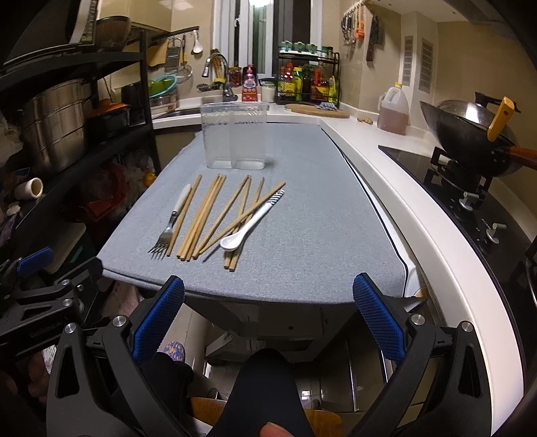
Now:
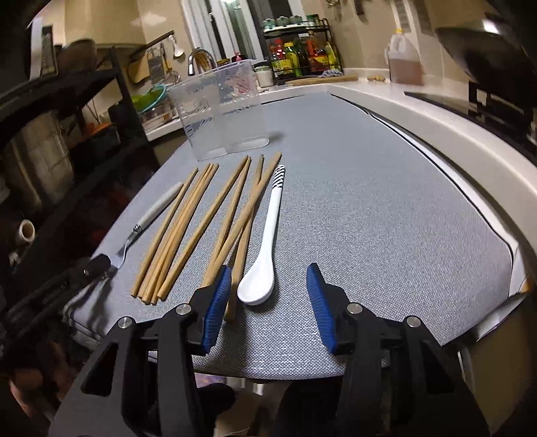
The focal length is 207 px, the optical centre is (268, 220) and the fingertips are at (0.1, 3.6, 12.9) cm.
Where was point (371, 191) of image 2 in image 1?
[325, 218]
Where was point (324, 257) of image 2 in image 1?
[289, 248]
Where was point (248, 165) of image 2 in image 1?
[249, 182]
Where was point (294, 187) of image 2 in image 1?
[279, 206]
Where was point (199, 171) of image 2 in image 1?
[210, 178]
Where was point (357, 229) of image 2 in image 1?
[310, 238]
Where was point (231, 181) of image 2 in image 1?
[237, 193]
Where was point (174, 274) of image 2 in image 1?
[202, 245]
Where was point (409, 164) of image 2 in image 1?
[357, 207]
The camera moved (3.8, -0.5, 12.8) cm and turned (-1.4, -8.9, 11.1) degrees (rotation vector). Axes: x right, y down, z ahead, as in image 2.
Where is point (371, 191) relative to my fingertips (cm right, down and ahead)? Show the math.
Match in image 1: (325, 218)
Lens distortion: too large to triangulate
Depth by eye ≈ 17.7 cm
Right of the camera ≈ 9.8 cm
Down from the camera ≈ -2.8 cm
From the fingertips = (right, down, depth) − fingertips = (9.8, -2.8, 17.7) − (0.1, 3.6, 12.9) = (9.7, -6.4, 4.8) cm
Is that point where the fingertips would close? no
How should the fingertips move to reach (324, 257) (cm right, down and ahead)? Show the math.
Match in image 1: (289, 248)
Lens distortion: too large to triangulate
Depth by eye ≈ 13.6 cm
Right of the camera = (x − centre x) × depth / focal length = (324 − 268) × 13.6 / 207 = 3.7 cm
Down from the camera = (y − centre y) × depth / focal length = (257 − 220) × 13.6 / 207 = 2.4 cm
From the fingertips = (right, down, depth) − fingertips = (3.7, 2.4, 13.6) − (0.1, 3.6, 12.9) = (3.6, -1.2, 0.7) cm
Is that point where the fingertips would close? maybe
